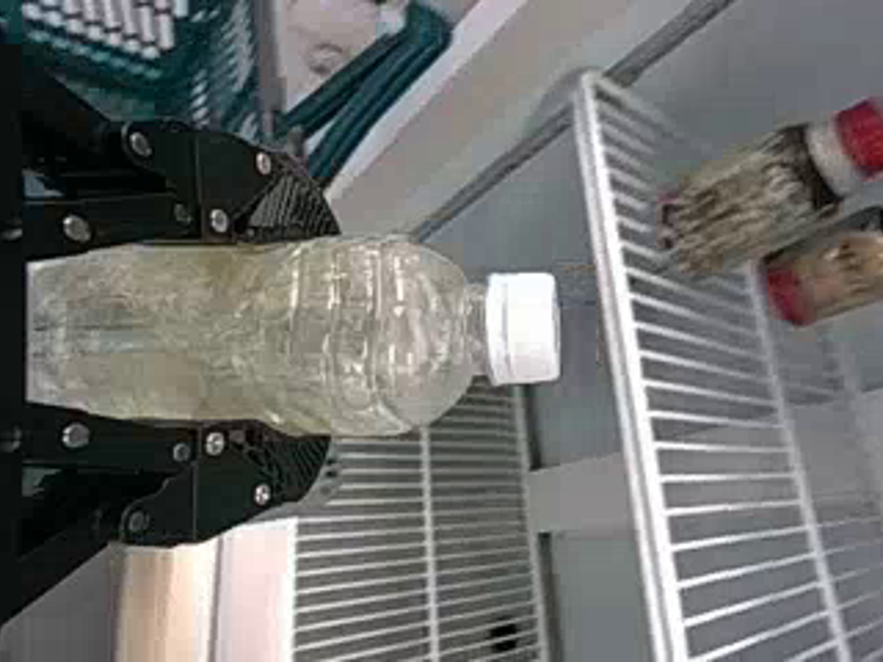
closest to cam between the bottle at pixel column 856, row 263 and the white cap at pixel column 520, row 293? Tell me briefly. Looks like the white cap.
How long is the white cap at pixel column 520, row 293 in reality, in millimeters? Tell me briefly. It's 29 millimeters long.
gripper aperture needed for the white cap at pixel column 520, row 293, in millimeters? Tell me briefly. 19 millimeters
